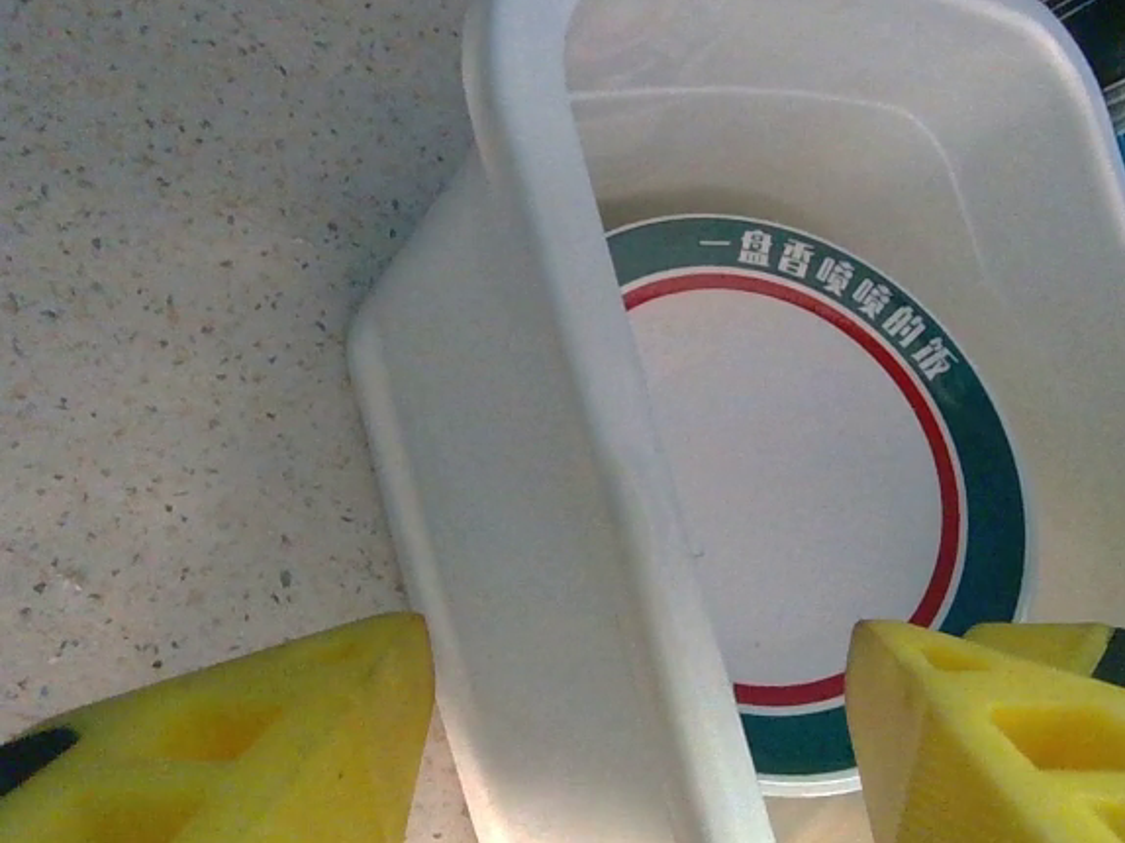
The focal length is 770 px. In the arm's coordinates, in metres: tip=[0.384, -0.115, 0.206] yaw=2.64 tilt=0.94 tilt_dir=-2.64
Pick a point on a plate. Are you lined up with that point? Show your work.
Plate: pixel (843, 459)
Spot straight below the gripper: (284, 616)
Error right in the picture: about 0.139 m
Error up in the picture: about 0.050 m
Picture right, in the arm's axes = (cos(yaw), sin(yaw)) = (cos(2.64), sin(2.64)) = (-0.877, 0.481)
Picture up, in the arm's axes = (-sin(yaw), cos(yaw)) = (-0.481, -0.877)
Move = error right * picture right + error up * picture up = 0.139 * (-0.877, 0.481) + 0.050 * (-0.481, -0.877) = (-0.146, 0.023) m
New position = tip + move = (0.384, -0.115) + (-0.146, 0.023) = (0.238, -0.092) m
Length of the move = sqrt((-0.146)^2 + 0.023^2) = 0.148 m
Lined up (within 0.02 m)? 0.148 >= 0.02, so no
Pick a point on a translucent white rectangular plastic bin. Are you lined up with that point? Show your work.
Translucent white rectangular plastic bin: pixel (855, 91)
Spot straight below the gripper: (284, 616)
Error right in the picture: about 0.121 m
Error up in the picture: about 0.163 m
Picture right, in the arm's axes = (cos(yaw), sin(yaw)) = (cos(2.64), sin(2.64)) = (-0.877, 0.481)
Picture up, in the arm's axes = (-sin(yaw), cos(yaw)) = (-0.481, -0.877)
Move = error right * picture right + error up * picture up = 0.121 * (-0.877, 0.481) + 0.163 * (-0.481, -0.877) = (-0.185, -0.085) m
New position = tip + move = (0.384, -0.115) + (-0.185, -0.085) = (0.199, -0.200) m
Length of the move = sqrt((-0.185)^2 + (-0.085)^2) = 0.204 m
Lined up (within 0.02 m)? 0.204 >= 0.02, so no
